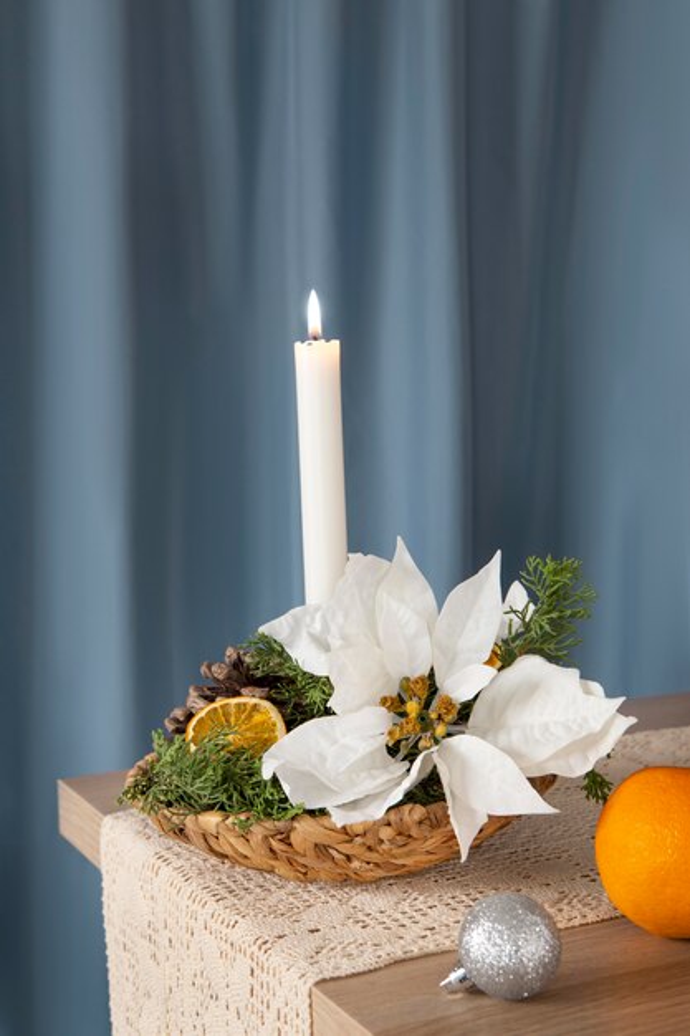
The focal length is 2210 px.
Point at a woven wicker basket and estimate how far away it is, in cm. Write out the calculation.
Position in the image: (333, 843)
Edge pixels: (164, 833), (555, 780)
Size in pixels = sqrt((555 - 164)^2 + (833 - 780)^2) = 395 px
Real size ≈ 24.1 cm
Distance = focal length * real size / size in pixels = 2210 * 24.1 / 395 = 134.8 cm
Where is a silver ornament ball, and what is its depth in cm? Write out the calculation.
Position in the image: (507, 947)
Edge pixels: (454, 988), (543, 907)
Size in pixels = sqrt((543 - 454)^2 + (988 - 907)^2) = 120 px
Real size ≈ 6.7 cm
Distance = focal length * real size / size in pixels = 2210 * 6.7 / 120 = 123.4 cm
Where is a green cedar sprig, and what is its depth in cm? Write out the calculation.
Position in the image: (207, 781)
Edge pixels: (141, 773), (301, 808)
Size in pixels = sqrt((301 - 141)^2 + (808 - 773)^2) = 164 px
Real size ≈ 10.3 cm
Distance = focal length * real size / size in pixels = 2210 * 10.3 / 164 = 138.8 cm
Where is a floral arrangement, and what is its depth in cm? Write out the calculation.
Position in the image: (392, 704)
Edge pixels: (129, 783), (576, 669)
Size in pixels = sqrt((576 - 129)^2 + (783 - 669)^2) = 461 px
Real size ≈ 28.8 cm
Distance = focal length * real size / size in pixels = 2210 * 28.8 / 461 = 138.1 cm
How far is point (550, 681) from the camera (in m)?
1.362
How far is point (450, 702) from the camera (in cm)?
136.5
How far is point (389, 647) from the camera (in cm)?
138.3
